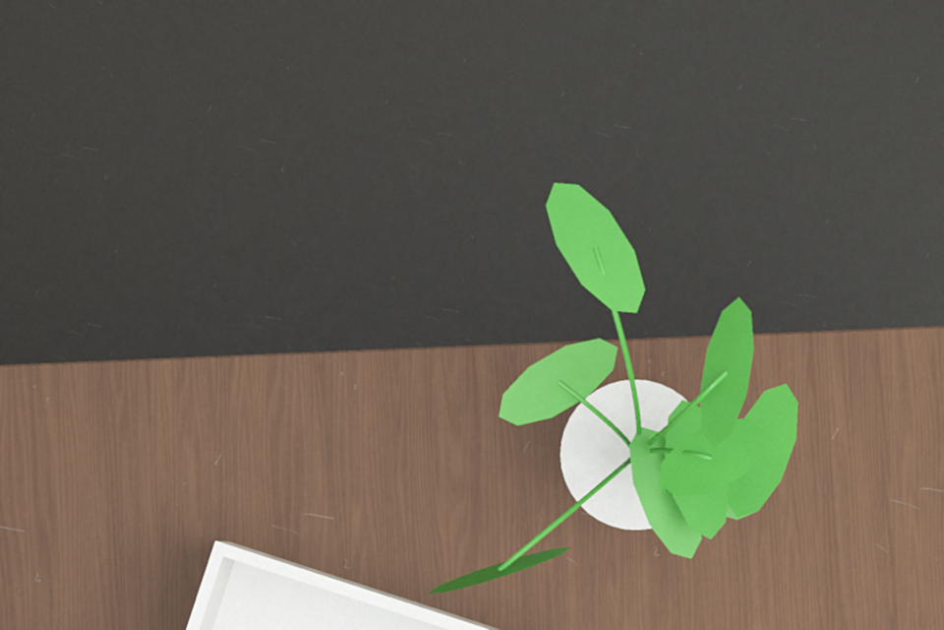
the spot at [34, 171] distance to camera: 3.0 m
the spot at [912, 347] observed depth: 2.3 m
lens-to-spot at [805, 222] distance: 3.0 m
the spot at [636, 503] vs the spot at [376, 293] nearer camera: The spot at [636, 503]
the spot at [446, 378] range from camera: 2.3 m
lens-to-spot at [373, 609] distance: 2.3 m
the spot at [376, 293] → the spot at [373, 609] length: 0.8 m
